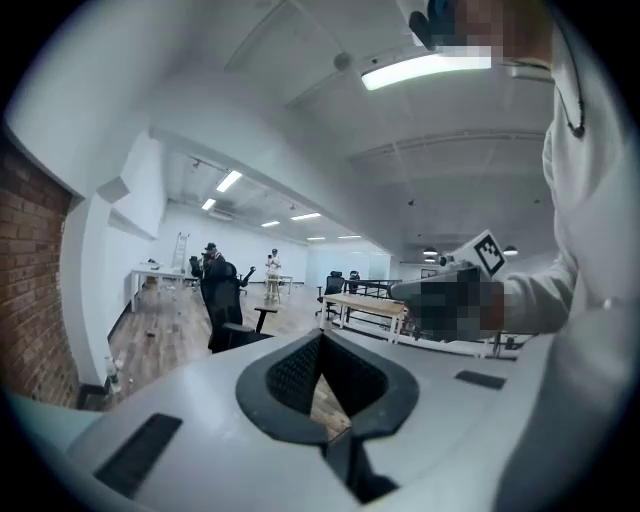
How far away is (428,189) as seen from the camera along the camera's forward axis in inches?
126.63

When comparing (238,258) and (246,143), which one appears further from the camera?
(238,258)

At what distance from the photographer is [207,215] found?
5640 mm

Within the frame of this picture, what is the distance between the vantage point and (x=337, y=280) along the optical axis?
4.106 meters

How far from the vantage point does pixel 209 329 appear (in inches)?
80.59

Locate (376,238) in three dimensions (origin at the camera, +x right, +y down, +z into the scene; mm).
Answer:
(1658, -475, 4205)

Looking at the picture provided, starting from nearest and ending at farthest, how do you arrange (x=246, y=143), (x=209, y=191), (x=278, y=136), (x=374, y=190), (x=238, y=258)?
(x=246, y=143), (x=278, y=136), (x=374, y=190), (x=209, y=191), (x=238, y=258)

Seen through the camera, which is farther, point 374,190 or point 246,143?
point 374,190

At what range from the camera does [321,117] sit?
6.229 feet

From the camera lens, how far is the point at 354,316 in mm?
3246

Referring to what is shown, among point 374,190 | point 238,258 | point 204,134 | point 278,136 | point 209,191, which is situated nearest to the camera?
point 204,134

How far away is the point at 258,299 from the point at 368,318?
11.247 feet

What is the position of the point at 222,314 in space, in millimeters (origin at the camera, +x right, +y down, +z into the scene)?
(-873, 540, 1179)

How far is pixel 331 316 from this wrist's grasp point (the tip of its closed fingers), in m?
3.964

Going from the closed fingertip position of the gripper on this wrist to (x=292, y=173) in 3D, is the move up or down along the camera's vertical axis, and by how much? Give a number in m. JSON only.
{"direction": "up", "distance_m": 1.141}

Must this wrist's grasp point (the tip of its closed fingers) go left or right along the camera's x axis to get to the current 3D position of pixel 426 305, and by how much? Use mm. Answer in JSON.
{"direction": "right", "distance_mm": 147}

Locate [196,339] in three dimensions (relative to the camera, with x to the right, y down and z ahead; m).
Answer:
(-1.773, 1.227, 1.659)

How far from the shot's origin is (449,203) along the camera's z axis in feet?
11.614

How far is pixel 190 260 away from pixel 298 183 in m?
5.955

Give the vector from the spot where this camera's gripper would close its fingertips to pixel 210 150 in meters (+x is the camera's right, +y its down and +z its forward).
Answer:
(-1.055, -1.062, 0.988)

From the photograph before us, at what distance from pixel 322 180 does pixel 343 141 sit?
94.8 centimetres

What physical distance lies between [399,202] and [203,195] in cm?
700.0

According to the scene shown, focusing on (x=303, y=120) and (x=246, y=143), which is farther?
(x=303, y=120)

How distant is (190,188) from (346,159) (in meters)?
5.230

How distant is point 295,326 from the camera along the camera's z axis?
9.689ft

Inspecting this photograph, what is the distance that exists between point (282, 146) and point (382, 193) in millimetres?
3288

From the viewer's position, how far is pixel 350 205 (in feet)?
9.869
